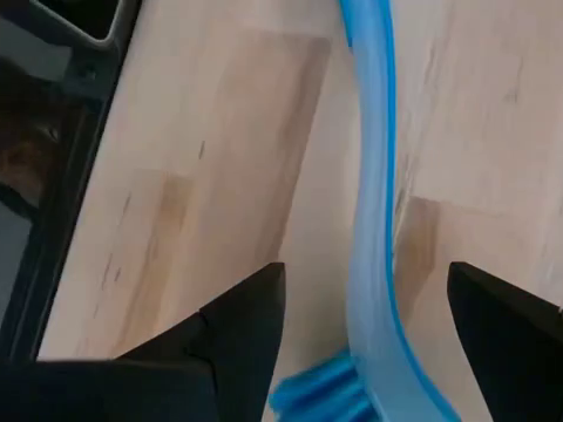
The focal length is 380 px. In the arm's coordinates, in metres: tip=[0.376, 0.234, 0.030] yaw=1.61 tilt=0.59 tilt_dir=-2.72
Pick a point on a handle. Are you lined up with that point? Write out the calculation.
Handle: pixel (371, 236)
Where the gripper would land: (381, 276)
Offset right in the image ≈ -0.003 m
Offset up in the image ≈ 0.014 m
Image right, in the arm's axes = (cos(yaw), sin(yaw)) = (cos(1.61), sin(1.61)) = (-0.039, 0.999)
Image up, in the arm's axes = (-sin(yaw), cos(yaw)) = (-0.999, -0.039)
Move = offset right × image right + offset up × image up = -0.003 × (-0.039, 0.999) + 0.014 × (-0.999, -0.039) = (-0.014, -0.004) m
Target = tip + move = (0.376, 0.234) + (-0.014, -0.004) = (0.362, 0.230) m
Distance to move = √((-0.014)² + (-0.004)²) = 0.015 m
Lined up (within 0.02 m)? 0.015 < 0.02, so yes
